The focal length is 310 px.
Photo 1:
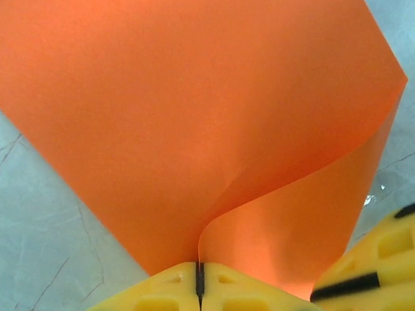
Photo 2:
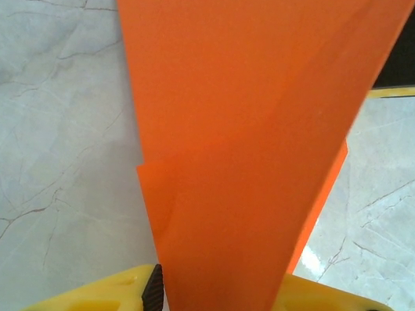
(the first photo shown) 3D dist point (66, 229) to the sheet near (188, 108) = 4.5 cm.
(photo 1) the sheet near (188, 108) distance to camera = 8.3 cm.
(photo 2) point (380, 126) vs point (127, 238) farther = Point (380, 126).
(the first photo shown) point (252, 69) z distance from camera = 8.7 cm.
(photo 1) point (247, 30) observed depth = 8.5 cm.
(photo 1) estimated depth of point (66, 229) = 7.7 cm.
